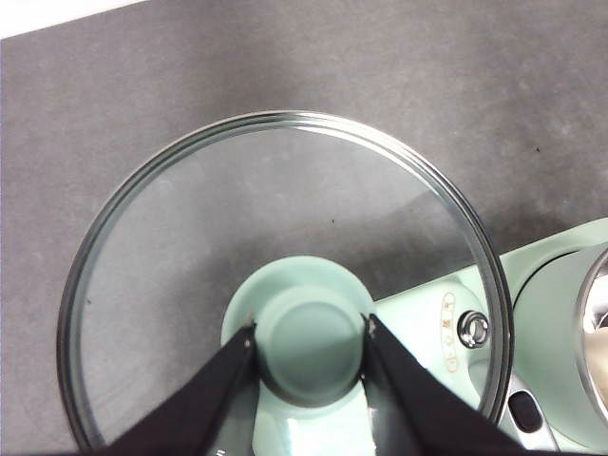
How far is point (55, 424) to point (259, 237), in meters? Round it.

0.23

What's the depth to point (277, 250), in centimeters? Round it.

40

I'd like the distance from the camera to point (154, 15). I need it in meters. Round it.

0.46

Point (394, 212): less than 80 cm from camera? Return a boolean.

true

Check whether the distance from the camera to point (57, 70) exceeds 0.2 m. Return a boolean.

true

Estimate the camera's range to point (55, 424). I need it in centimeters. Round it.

36

